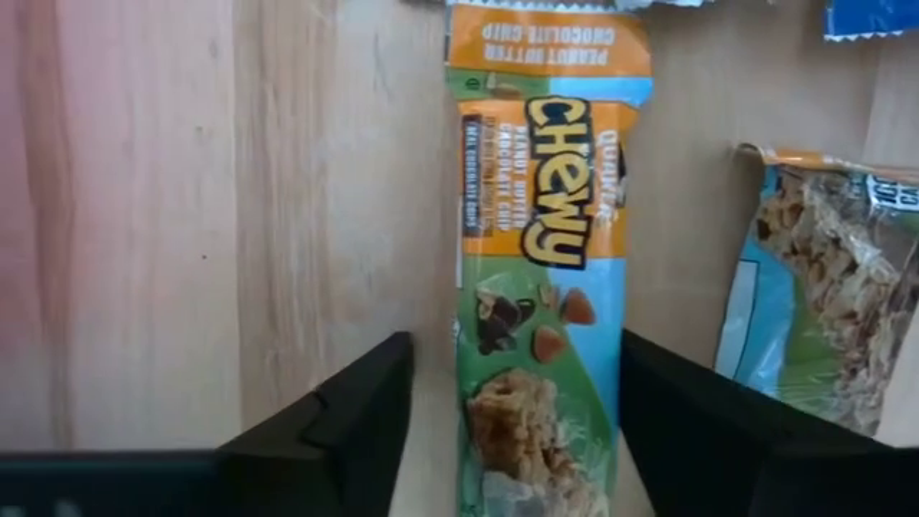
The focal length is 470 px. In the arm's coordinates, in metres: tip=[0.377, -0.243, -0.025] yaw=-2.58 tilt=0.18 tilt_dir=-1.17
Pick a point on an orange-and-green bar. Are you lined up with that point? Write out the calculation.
Orange-and-green bar: at (546, 287)
Spot straight below the gripper: (506, 344)
Gap right in the image ≈ 0.003 m
Gap up in the image ≈ 0.021 m
Image right, in the arm's axes = (cos(yaw), sin(yaw)) = (cos(-2.58), sin(-2.58)) = (-0.846, -0.533)
Image up, in the arm's axes = (-sin(yaw), cos(yaw)) = (0.533, -0.846)
Move = gap right × image right + gap up × image up = 0.003 × (-0.846, -0.533) + 0.021 × (0.533, -0.846) = (0.009, -0.019) m
Target = tip + move = (0.377, -0.243) + (0.009, -0.019) = (0.386, -0.262) m
Distance to move = √(0.009² + (-0.019)²) = 0.021 m
Lined up (within 0.02 m)? 0.021 ≥ 0.02, so no
